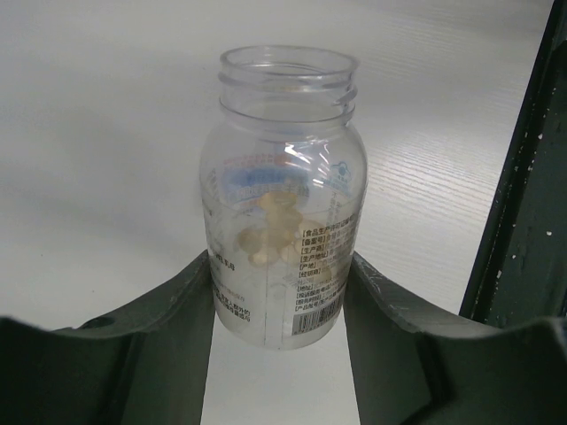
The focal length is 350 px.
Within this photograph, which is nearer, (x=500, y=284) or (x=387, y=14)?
(x=500, y=284)

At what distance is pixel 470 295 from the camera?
31.5 cm

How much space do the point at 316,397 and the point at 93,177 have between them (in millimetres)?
313

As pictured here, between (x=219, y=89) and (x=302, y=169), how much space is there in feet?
0.904

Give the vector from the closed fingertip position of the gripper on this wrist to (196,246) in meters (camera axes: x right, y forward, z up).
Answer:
(-0.087, 0.193, -0.013)

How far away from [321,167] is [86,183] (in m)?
0.328

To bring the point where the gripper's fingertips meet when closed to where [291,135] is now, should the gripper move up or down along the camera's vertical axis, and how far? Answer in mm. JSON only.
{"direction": "up", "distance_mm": 45}

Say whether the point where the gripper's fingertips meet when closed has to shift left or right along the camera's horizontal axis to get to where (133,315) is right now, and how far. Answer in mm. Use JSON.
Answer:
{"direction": "left", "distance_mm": 35}

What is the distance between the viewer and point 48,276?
13.90 inches

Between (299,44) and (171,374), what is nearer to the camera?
(171,374)

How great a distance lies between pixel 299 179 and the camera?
116 mm

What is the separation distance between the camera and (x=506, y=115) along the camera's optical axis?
0.329m

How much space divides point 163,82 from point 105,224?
0.160m

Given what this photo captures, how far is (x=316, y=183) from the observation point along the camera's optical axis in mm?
116

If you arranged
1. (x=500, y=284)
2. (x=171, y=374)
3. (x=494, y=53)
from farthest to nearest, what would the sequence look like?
(x=494, y=53) > (x=500, y=284) > (x=171, y=374)

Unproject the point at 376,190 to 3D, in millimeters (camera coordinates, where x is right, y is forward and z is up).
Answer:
(87, 332, 24)

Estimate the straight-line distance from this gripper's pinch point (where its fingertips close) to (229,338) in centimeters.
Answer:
21.3

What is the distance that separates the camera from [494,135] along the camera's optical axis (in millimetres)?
328

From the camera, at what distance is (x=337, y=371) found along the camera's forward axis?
0.318 metres

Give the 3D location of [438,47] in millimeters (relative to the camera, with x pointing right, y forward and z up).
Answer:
(151, 341, 167)

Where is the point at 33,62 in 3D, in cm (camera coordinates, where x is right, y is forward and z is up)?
(-28.1, 38.1, 17.0)

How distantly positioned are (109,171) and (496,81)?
399 millimetres

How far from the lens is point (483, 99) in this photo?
0.332 meters

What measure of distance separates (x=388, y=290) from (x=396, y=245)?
241mm

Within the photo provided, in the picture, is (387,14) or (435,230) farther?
(387,14)

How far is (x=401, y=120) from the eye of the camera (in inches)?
13.26

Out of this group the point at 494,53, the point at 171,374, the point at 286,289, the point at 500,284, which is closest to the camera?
the point at 171,374
